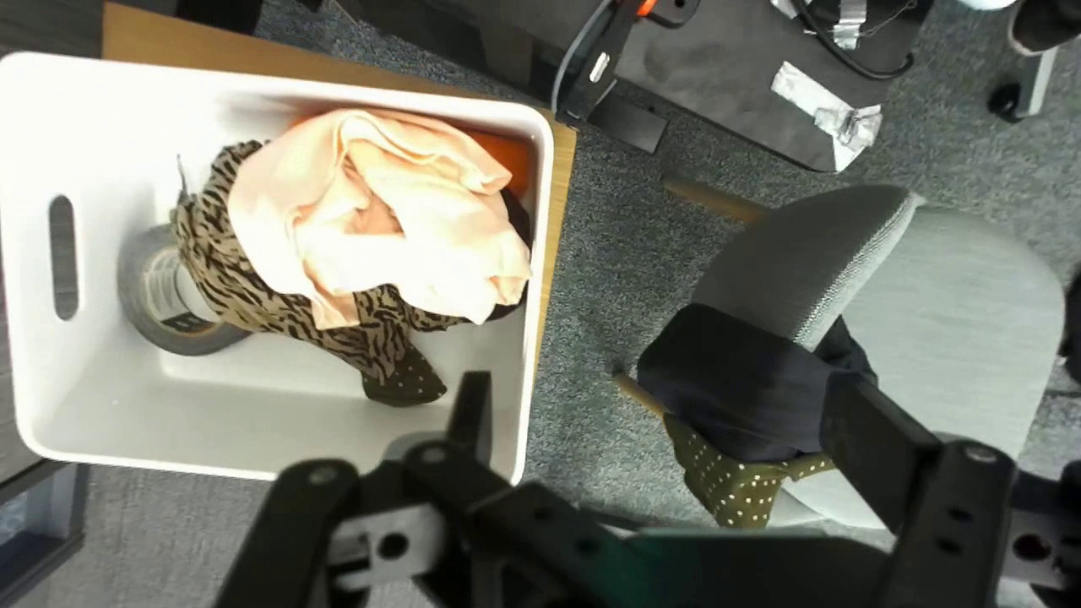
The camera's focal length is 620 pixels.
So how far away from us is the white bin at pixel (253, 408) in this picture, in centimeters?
approximately 57.9 cm
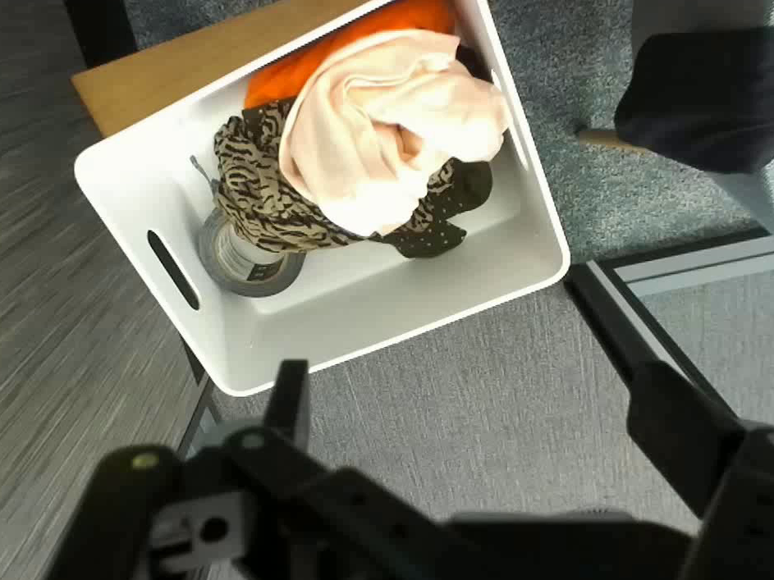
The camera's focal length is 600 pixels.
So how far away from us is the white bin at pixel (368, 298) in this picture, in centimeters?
approximately 71.0 cm
